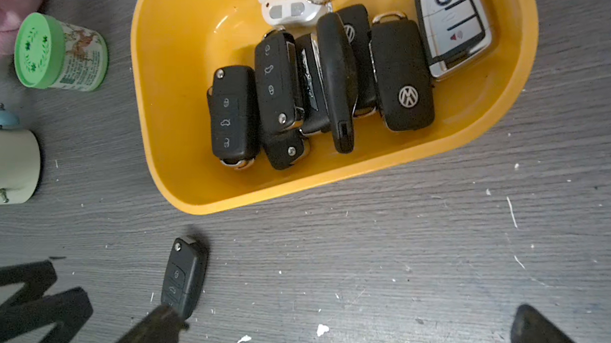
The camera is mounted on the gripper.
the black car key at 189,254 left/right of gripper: Left
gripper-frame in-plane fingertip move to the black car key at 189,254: 14.1 cm to the left, 13.0 cm down
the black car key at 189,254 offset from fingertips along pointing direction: 14.8 cm
